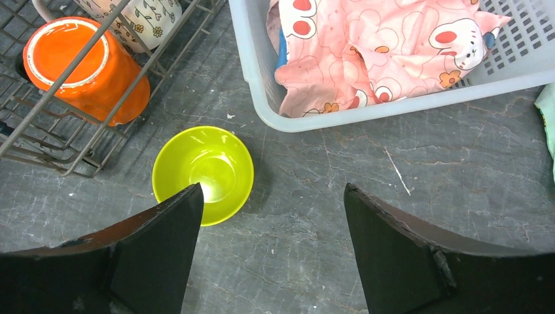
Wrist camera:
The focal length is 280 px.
- With respect to the thin white scratch seen at (x=401, y=181), does a leftward slide of the gripper in the camera image move it toward it or away from it?
= away from it
- Which border of the image, left or right, is nearer to the dish rack seen at (x=54, y=137)?
= left
- Annotating this image, I draw a line starting at the gripper and ending at the thin white scratch seen at (x=401, y=181). Does it head left or right?
= right
